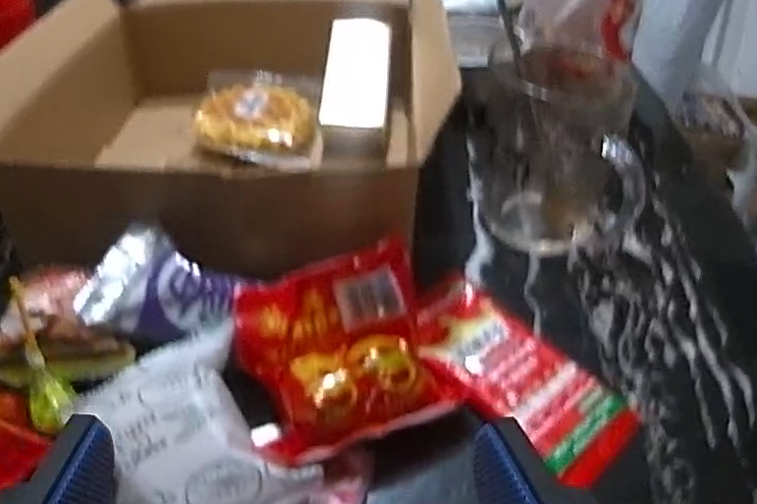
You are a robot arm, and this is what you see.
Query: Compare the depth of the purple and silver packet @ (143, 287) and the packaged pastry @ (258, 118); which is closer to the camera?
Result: Comparing how far the purple and silver packet @ (143, 287) and the packaged pastry @ (258, 118) are from the camera, the nearer is the purple and silver packet.
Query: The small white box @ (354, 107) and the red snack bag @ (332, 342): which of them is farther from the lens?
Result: Between the red snack bag @ (332, 342) and the small white box @ (354, 107), the one that lies farther from the camera is the small white box.
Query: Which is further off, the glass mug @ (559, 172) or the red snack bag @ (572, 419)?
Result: Of the glass mug @ (559, 172) and the red snack bag @ (572, 419), the more distant from the viewpoint is the glass mug.
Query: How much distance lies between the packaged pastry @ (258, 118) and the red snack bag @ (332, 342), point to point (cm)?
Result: The direct distance between the packaged pastry @ (258, 118) and the red snack bag @ (332, 342) works out to 20.6 centimetres.
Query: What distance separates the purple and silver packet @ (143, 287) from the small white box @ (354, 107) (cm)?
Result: From the purple and silver packet @ (143, 287) to the small white box @ (354, 107) it is 21.2 centimetres.
